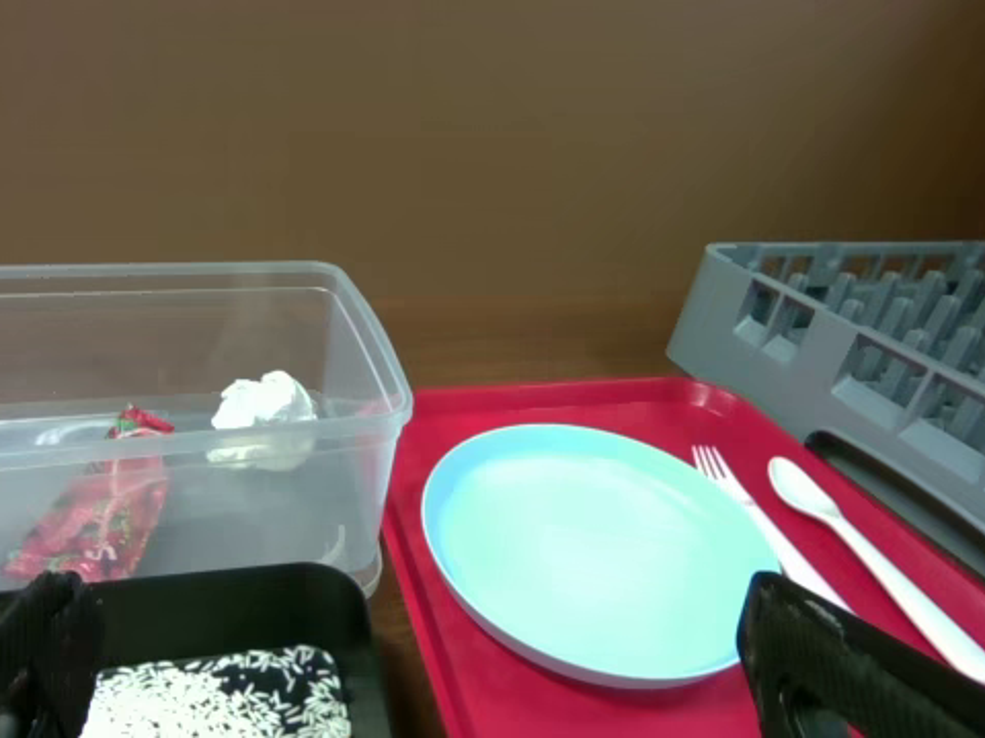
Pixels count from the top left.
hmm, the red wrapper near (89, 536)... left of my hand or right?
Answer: left
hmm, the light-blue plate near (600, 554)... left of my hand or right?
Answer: right
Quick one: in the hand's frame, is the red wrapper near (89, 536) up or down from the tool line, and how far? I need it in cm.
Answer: down 9.6 cm
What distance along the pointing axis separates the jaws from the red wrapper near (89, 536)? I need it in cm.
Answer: 12.9 cm
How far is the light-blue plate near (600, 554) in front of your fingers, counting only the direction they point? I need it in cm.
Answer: 20.4 cm
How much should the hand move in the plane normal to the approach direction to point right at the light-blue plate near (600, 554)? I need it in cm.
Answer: right 9.5 cm, down 17.1 cm
